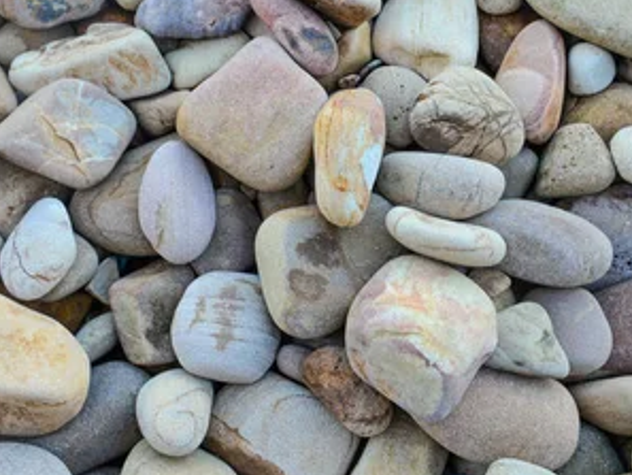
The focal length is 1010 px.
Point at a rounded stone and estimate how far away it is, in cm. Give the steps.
Pixel: (420, 335)
Edge pixels: (405, 258), (437, 420)
Size in the image = √((437 − 405)² + (420 − 258)²) = 165 px
True size ≈ 7.0 cm
Depth = focal length × true size / size in the image = 1010 × 7.0 / 165 = 42.8 cm
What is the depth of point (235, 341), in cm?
45.4
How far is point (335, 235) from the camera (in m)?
0.47
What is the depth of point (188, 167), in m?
0.48
